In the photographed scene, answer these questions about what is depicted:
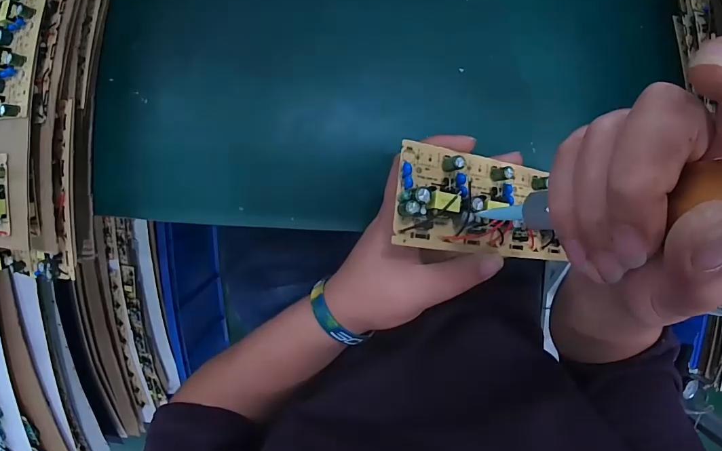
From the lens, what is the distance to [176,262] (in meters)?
0.798

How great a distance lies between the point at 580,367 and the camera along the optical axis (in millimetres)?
275

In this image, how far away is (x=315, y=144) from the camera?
30.9 cm

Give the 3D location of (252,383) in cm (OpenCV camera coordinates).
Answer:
(-8.8, 12.3, 30.4)

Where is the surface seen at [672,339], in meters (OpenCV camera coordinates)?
(0.269, 0.108, 0.283)

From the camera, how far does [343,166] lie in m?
0.313

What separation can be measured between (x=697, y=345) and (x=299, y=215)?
1174 millimetres

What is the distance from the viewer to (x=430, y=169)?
243mm

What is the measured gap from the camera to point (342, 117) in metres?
0.307

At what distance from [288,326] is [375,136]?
15.6 centimetres

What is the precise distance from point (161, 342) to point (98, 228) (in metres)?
0.275

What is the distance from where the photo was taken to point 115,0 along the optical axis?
29.2 cm

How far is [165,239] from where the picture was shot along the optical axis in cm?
74.2

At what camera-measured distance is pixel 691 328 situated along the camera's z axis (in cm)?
85.4

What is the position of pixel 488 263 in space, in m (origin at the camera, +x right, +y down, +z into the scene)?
(0.077, 0.024, 0.246)
